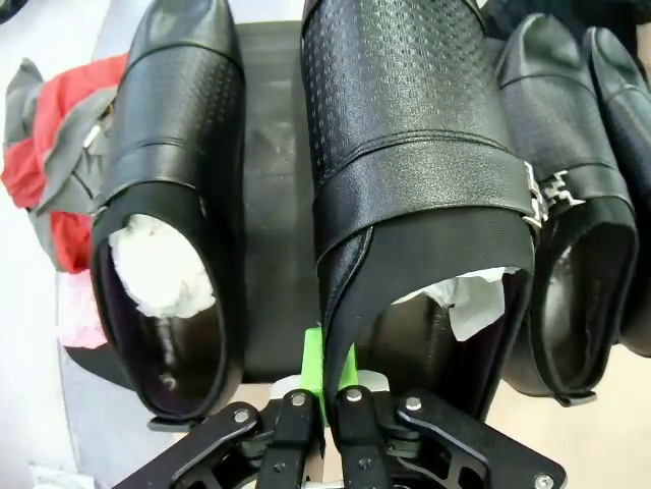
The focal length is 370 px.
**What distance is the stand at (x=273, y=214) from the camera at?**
approximately 238mm

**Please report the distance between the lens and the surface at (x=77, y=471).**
approximately 1128mm

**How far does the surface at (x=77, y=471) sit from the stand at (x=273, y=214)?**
approximately 1690mm

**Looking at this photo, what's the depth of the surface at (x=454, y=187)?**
approximately 91mm

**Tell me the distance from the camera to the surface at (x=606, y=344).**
approximately 176mm

